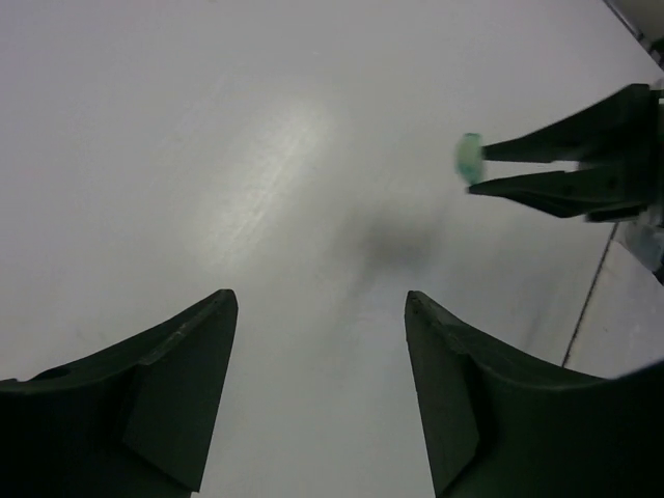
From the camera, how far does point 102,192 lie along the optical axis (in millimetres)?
333

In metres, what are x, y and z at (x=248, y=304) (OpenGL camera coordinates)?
(-0.079, -0.046, -0.371)

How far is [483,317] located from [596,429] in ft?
1.476

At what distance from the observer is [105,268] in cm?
33.0

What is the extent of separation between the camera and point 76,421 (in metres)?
0.060

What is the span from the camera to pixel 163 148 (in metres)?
0.353

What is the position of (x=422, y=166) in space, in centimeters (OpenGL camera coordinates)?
(9.8, 9.9, -45.3)

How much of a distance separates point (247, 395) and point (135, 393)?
1.006 ft

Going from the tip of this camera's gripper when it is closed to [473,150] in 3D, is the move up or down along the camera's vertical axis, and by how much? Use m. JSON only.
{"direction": "up", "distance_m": 0.084}

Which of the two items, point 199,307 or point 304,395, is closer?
point 199,307

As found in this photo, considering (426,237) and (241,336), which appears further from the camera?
(426,237)

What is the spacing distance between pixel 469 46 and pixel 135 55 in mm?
377

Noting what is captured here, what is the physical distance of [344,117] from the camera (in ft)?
1.384

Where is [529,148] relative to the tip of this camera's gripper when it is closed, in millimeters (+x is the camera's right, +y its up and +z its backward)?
(140, 89, -128)

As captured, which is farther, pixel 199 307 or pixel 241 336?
pixel 241 336

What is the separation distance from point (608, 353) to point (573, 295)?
0.095 m

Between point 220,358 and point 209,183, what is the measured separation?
263mm

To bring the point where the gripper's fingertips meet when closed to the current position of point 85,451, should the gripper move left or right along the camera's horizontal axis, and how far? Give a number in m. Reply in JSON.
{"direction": "left", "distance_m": 0.034}

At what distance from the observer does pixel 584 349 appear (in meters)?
0.519

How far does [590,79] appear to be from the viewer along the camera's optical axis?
0.573 m

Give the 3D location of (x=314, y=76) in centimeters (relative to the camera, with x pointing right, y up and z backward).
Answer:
(-2.0, 18.2, -41.3)

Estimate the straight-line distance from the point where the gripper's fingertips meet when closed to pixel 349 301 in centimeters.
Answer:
26.1

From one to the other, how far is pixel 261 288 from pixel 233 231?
58mm

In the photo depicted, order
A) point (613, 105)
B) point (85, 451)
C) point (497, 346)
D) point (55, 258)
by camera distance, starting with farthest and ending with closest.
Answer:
point (55, 258) > point (613, 105) > point (497, 346) > point (85, 451)

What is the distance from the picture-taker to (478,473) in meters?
0.077

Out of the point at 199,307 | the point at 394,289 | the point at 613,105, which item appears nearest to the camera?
the point at 199,307

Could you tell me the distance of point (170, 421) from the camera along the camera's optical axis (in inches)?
3.72
